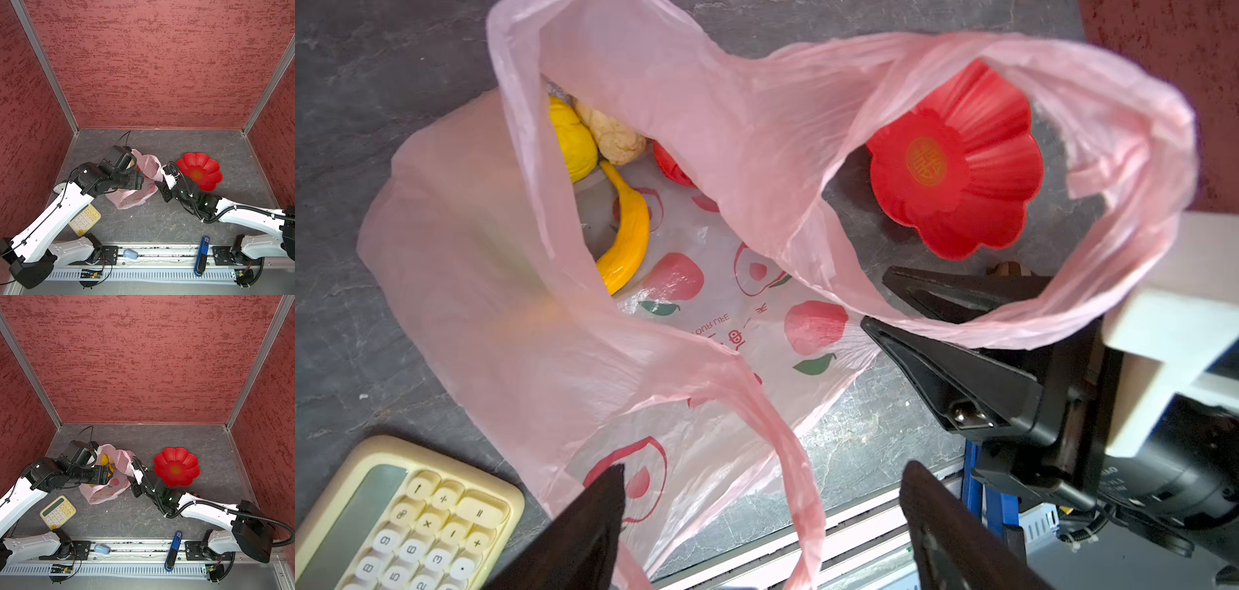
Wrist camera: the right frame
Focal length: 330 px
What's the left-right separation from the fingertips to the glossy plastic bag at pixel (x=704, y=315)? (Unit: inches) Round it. 2 to the left
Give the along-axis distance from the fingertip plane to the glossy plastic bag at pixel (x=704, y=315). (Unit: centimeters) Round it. 24
